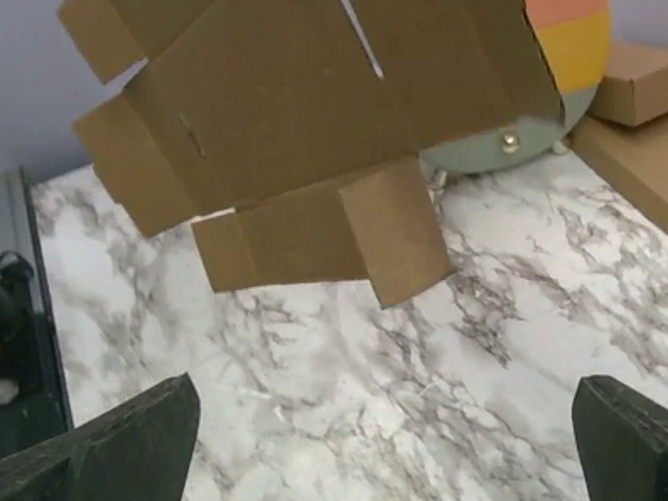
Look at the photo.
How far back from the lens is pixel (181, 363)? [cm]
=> 66.3 centimetres
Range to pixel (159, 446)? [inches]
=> 5.0 inches
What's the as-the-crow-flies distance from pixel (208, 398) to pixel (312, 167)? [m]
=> 0.381 metres
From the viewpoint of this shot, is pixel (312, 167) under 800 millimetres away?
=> Yes
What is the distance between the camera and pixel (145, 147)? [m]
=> 0.426 metres
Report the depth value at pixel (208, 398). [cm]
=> 62.6 centimetres
